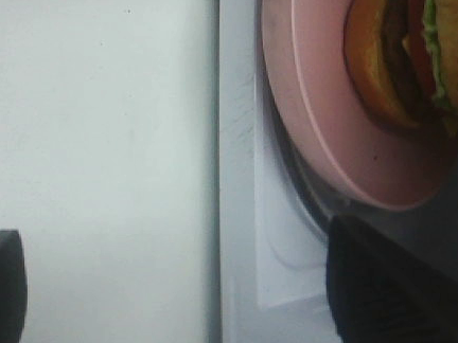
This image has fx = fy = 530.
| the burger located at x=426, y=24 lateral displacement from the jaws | 13.8 cm right |
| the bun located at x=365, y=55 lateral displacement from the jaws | 12.0 cm right |
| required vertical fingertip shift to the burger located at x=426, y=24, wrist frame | 2.0 cm up |
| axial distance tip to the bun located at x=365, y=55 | 20.1 cm |
